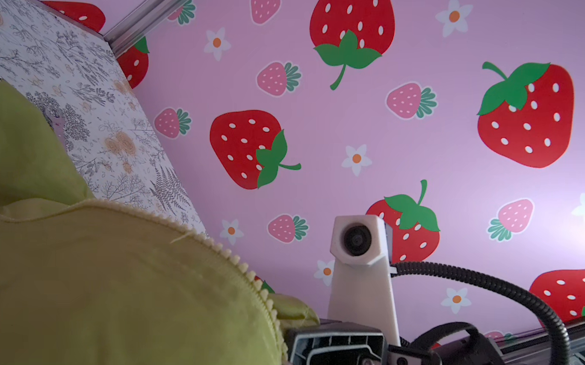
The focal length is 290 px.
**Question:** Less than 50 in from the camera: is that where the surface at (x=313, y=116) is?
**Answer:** yes

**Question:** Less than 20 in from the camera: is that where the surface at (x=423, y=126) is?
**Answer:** no

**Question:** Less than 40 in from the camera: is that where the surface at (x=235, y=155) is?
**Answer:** yes

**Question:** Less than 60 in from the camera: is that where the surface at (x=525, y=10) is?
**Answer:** yes

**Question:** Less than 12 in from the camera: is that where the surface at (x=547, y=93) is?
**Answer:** no

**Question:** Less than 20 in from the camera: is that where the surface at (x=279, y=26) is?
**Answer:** no

